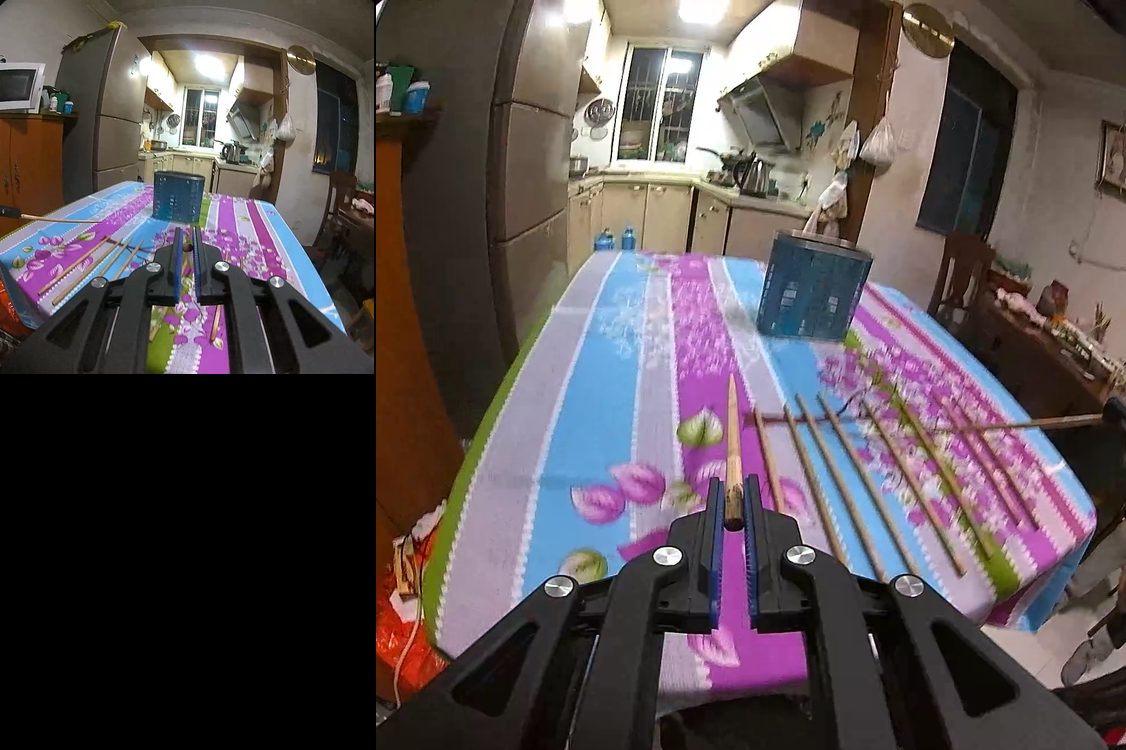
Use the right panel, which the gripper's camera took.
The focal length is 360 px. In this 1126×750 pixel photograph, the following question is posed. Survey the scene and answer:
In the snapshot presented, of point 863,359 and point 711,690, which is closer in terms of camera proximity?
point 711,690

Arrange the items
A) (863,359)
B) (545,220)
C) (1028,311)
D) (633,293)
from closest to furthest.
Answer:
(863,359), (633,293), (545,220), (1028,311)

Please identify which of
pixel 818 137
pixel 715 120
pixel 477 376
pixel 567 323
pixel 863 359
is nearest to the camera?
pixel 567 323

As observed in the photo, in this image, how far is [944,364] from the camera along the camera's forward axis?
56.8 centimetres

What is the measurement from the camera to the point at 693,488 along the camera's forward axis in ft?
0.877

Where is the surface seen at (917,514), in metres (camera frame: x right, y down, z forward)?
(0.154, 0.125, 0.283)

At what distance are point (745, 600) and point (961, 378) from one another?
52.3 cm

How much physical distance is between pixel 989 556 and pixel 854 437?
0.632ft

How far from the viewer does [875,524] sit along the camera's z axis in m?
0.268

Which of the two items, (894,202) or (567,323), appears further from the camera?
(894,202)

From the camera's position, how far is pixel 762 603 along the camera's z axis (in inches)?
2.58

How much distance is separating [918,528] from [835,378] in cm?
22.4

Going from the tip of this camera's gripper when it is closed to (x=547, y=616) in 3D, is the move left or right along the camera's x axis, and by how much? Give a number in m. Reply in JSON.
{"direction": "left", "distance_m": 0.034}

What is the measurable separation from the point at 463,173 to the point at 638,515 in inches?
34.06

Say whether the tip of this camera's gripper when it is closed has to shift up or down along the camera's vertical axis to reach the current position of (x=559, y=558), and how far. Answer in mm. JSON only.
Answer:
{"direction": "down", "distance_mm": 82}

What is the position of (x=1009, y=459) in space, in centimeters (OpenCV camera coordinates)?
(35.2, 10.8, 37.6)

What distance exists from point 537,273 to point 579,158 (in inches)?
92.32

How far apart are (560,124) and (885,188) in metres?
1.454

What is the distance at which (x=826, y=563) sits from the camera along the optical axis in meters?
0.075

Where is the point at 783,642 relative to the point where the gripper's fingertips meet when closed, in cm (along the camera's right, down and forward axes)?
(3.0, 12.6, 4.8)

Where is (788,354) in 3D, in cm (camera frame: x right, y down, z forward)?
(5.0, -2.7, 47.3)

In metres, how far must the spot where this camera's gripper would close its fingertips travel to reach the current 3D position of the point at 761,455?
0.188

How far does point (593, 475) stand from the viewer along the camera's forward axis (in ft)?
0.839

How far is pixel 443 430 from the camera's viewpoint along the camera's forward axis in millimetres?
722

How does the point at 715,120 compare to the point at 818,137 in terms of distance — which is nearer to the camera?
the point at 818,137

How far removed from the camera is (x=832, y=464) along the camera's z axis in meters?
0.313

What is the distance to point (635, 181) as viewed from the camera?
8.697 feet
